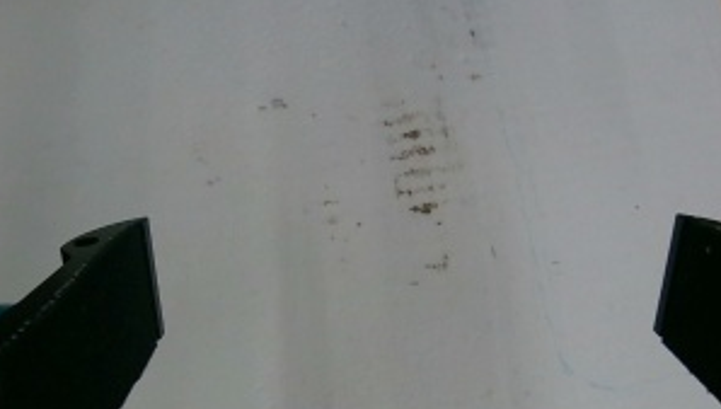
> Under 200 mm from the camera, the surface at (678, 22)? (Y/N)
N
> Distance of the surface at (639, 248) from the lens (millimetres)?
Approximately 328 mm
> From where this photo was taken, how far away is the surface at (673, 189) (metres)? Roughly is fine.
Approximately 0.34 m
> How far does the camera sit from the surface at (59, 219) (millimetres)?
Approximately 264 mm
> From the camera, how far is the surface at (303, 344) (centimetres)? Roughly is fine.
Approximately 27 cm
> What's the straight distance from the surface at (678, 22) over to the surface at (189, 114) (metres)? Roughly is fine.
Approximately 0.35 m
